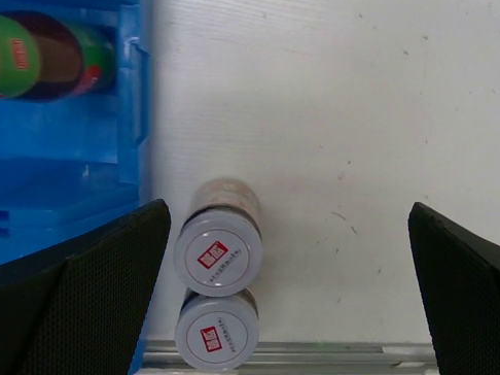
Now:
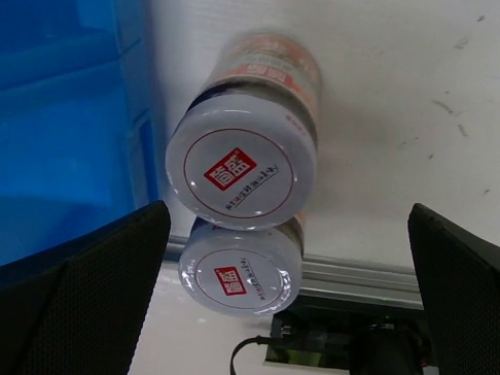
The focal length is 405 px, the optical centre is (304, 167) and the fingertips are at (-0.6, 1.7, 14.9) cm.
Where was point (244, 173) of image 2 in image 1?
[221, 256]
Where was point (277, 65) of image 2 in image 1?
[234, 196]
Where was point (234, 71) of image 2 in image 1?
[210, 200]
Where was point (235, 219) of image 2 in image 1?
[215, 289]
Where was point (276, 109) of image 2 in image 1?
[238, 217]
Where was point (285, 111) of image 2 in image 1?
[243, 218]
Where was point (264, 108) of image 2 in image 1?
[231, 216]
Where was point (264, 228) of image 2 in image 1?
[234, 292]
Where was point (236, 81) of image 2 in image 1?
[212, 206]
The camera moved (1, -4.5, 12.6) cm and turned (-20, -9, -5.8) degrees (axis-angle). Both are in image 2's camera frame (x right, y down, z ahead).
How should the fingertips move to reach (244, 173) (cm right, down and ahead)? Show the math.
Match in image 1: (221, 256)
Lens distortion: small
Without the rotation = (221, 256) rotated by (20, 9, 5.8) degrees = (286, 107)
Parallax in y = 107 - 173 = -66 px
Pixels from centre = 107 - 167 = -60 px
Depth = (focal length * move down - pixels from centre * move ahead) / parallax = (405 * (-4.5) - (-60) * 12.6) / (-66) = (-1822.5 - (-756)) / (-66) = -1066.5 / (-66) = 16.2 cm
Right of the camera = (x - centre x) * depth / focal length = (244 - 304) * 16.2 / 405 = -2.4 cm
Down from the camera = (y - centre y) * depth / focal length = (173 - 167) * 16.2 / 405 = 0.2 cm
Offset = (right, down, depth) - fingertips = (-2.4, 0.2, 16.2) - (-0.6, 1.7, 14.9) = (-1.8, -1.5, 1.3) cm
Between the fingers? no
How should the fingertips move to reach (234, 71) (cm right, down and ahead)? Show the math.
Match in image 1: (210, 200)
Lens distortion: small
Without the rotation = (210, 200) rotated by (20, 9, 5.8) degrees = (278, 50)
Parallax in x = 278 - 234 = 44 px
Pixels from centre = 278 - 304 = -26 px
Depth = (focal length * move right - pixels from centre * move ahead) / parallax = (405 * 1 - (-26) * 12.6) / 44 = (405 - (-327.6)) / 44 = 732.6 / 44 = 16.7 cm
Right of the camera = (x - centre x) * depth / focal length = (234 - 304) * 16.7 / 405 = -2.9 cm
Down from the camera = (y - centre y) * depth / focal length = (71 - 167) * 16.7 / 405 = -4.0 cm
Offset = (right, down, depth) - fingertips = (-2.9, -4.0, 16.7) - (-0.6, 1.7, 14.9) = (-2.3, -5.7, 1.8) cm
Between the fingers? no
